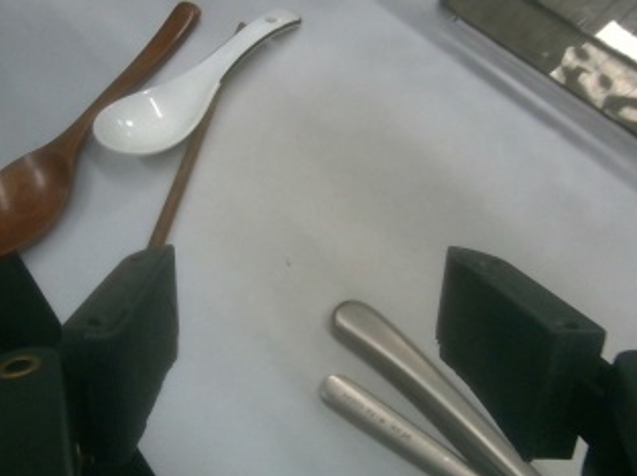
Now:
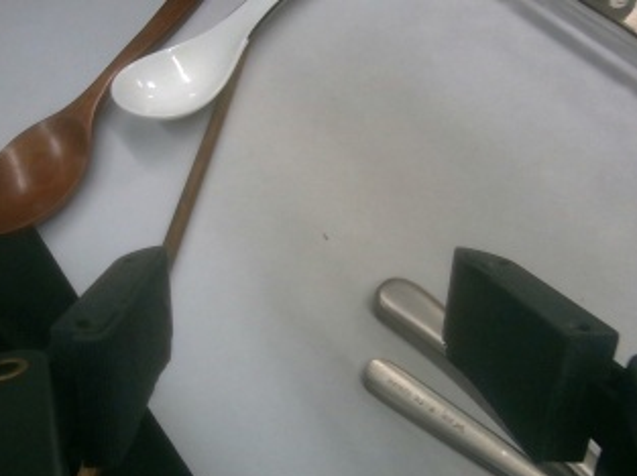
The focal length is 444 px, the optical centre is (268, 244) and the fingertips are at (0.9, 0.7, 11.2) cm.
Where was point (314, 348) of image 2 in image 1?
[276, 366]
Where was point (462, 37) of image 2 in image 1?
[414, 83]
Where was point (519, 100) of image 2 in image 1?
[464, 140]
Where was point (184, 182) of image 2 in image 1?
[159, 212]
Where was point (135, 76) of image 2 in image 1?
[115, 115]
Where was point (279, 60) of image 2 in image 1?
[249, 101]
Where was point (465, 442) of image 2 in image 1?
[411, 450]
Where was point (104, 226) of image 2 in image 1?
[84, 252]
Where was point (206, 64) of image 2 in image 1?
[181, 104]
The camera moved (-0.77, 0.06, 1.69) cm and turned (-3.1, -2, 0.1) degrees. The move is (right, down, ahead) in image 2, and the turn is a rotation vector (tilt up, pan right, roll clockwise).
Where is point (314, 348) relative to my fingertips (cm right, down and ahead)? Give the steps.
Match in image 1: (276, 366)
Lens distortion: small
With the camera's turn undone = (276, 366) rotated by (3.1, 2, -0.1) degrees = (292, 341)
Disparity in x = 292 − 314 = -22 px
Pixels from centre = 292 − 268 = 24 px
Depth = (focal length × move right − pixels from centre × move ahead) ÷ disparity = (444 × (-0.77) − 24 × 1.69) ÷ (-22) = (-341.88 − 40.56) ÷ (-22) = -382.44 ÷ (-22) = 17.4 cm
Right of the camera = (x − centre x) × depth ÷ focal length = (314 − 268) × 17.4 ÷ 444 = 1.8 cm
Down from the camera = (y − centre y) × depth ÷ focal length = (348 − 244) × 17.4 ÷ 444 = 4.1 cm
Offset = (right, down, depth) − fingertips = (1.8, 4.1, 17.4) − (0.9, 0.7, 11.2) = (0.9, 3.4, 6.2) cm
Between the fingers? no
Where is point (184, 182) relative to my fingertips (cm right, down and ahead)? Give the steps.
Match in image 1: (159, 212)
Lens distortion: small
With the camera's turn undone = (159, 212) rotated by (3.1, 2, -0.1) degrees = (175, 188)
Disparity in x = 175 − 184 = -9 px, too small to triangulate
Estimated depth ≈ 19.6 cm
Right of the camera = (x − centre x) × depth ÷ focal length = (184 − 268) × 19.6 ÷ 444 = -3.7 cm
Down from the camera = (y − centre y) × depth ÷ focal length = (182 − 244) × 19.6 ÷ 444 = -2.7 cm
Offset = (right, down, depth) − fingertips = (-3.7, -2.7, 19.6) − (0.9, 0.7, 11.2) = (-4.6, -3.4, 8.4) cm
Between the fingers? no
